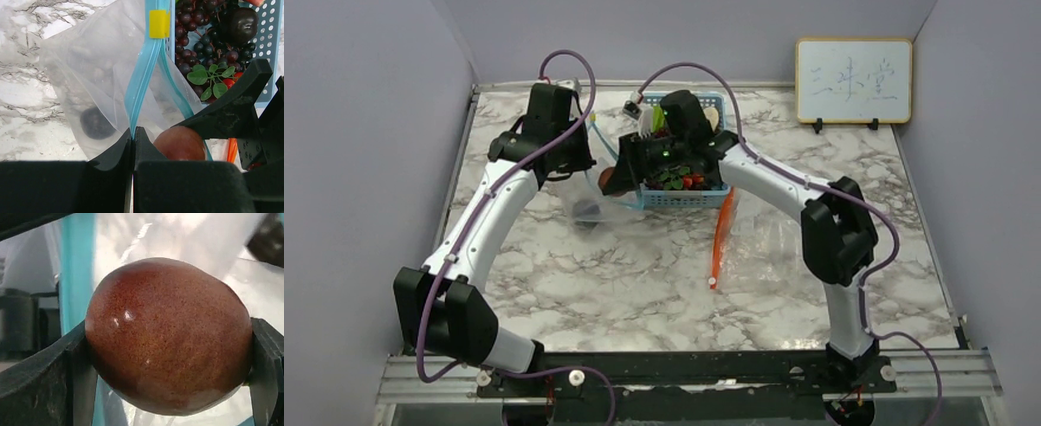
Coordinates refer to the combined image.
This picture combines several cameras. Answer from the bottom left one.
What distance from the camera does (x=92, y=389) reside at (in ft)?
0.40

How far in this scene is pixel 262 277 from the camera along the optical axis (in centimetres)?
30.0

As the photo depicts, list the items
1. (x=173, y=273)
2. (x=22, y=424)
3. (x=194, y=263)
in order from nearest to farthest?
(x=22, y=424) < (x=173, y=273) < (x=194, y=263)

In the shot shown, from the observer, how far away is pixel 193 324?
106 mm

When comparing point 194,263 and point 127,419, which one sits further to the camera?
point 127,419

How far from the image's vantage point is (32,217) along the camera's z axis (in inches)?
4.48

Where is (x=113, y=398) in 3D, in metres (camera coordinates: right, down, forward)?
(-0.035, 0.102, 0.470)

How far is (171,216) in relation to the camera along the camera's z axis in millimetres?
394

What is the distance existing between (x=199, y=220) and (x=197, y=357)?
0.28 meters

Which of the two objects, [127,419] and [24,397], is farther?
[127,419]

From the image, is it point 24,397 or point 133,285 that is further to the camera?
point 133,285

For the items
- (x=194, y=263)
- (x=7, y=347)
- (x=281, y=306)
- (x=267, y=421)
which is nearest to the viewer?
(x=267, y=421)

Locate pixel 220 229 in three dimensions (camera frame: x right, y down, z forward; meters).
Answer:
(0.080, -0.093, 0.337)

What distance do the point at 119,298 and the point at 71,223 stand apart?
38 mm

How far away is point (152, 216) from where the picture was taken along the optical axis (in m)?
0.42

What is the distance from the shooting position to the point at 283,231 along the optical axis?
0.27 metres

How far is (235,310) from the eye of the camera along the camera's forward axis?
11.4 centimetres

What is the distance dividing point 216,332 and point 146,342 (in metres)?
0.02

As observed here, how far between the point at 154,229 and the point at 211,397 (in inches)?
13.10

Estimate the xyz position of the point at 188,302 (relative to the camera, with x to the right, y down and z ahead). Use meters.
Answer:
(0.015, -0.005, 0.108)

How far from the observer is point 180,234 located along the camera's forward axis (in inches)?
15.00

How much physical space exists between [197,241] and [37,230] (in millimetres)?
410

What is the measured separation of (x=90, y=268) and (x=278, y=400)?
0.308 feet
